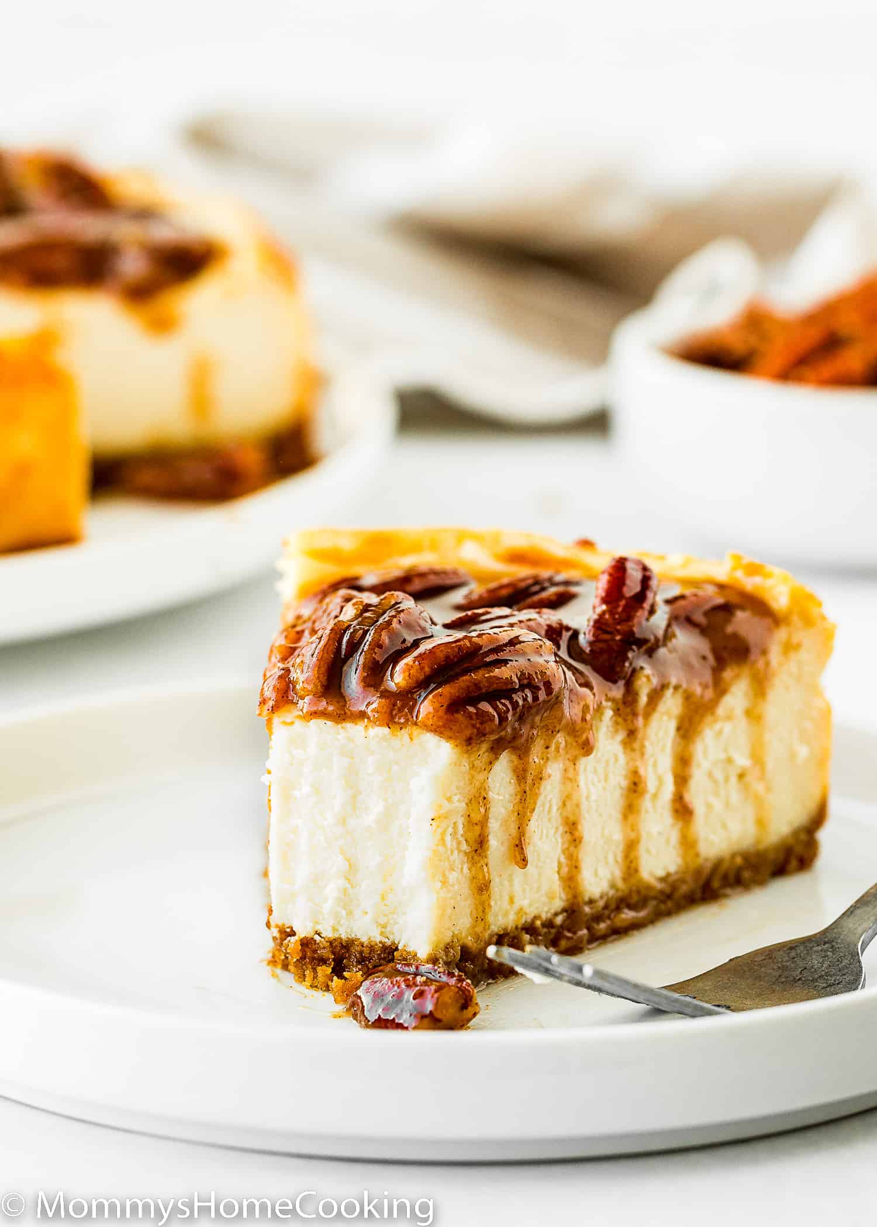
how long the graham cracker crust at (553,929) in real life around 4in
which one is more distant the blurred beige linen napkin or the graham cracker crust at (553,929) the blurred beige linen napkin
How wide is the slice of cheesecake at (526,745) where the fingers would close on it? around 3in
need distance the slice of cheesecake at (526,745) to the blurred beige linen napkin at (488,239) around 23in
What depth would a depth sensor at the camera report for the pecan half at (414,999)? around 17in
